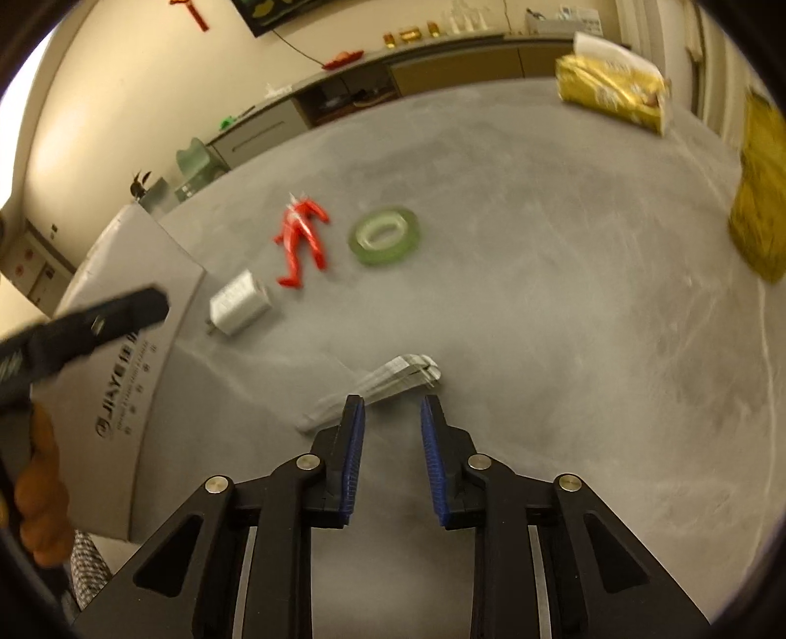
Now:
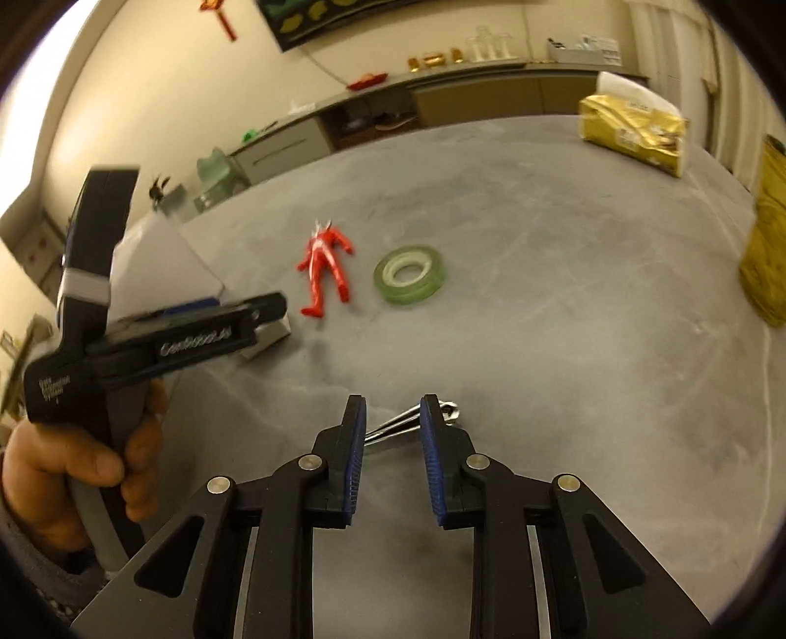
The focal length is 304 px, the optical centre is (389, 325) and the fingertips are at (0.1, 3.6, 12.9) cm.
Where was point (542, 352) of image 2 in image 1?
[526, 307]
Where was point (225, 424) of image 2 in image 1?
[210, 404]
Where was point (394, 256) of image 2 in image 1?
[370, 220]
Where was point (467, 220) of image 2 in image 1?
[444, 182]
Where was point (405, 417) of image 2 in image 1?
[388, 380]
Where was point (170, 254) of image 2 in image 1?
[149, 244]
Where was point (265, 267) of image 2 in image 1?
[245, 245]
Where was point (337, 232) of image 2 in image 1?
[312, 204]
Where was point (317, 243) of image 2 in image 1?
[293, 215]
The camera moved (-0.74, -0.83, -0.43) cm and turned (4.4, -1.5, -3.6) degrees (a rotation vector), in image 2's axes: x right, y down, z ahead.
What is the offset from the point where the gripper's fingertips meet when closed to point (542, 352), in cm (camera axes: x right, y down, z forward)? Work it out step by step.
Same point in image 1: (526, 307)
Lens distortion: too large to triangulate
Depth ≈ 14.4 cm
Right of the camera ≈ 8.0 cm
Down from the camera ≈ 1.4 cm
From the fingertips = (right, down, depth) - fingertips = (8.0, 1.4, 14.4) - (0.1, 3.6, 12.9) = (7.9, -2.2, 1.5) cm
Between the fingers? no
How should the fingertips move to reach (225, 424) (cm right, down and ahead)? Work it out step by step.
Same point in image 1: (210, 404)
Lens distortion: too large to triangulate
Depth ≈ 18.6 cm
Right of the camera ≈ -11.7 cm
Down from the camera ≈ 7.1 cm
From the fingertips = (right, down, depth) - fingertips = (-11.7, 7.1, 18.6) - (0.1, 3.6, 12.9) = (-11.8, 3.5, 5.7) cm
Between the fingers? no
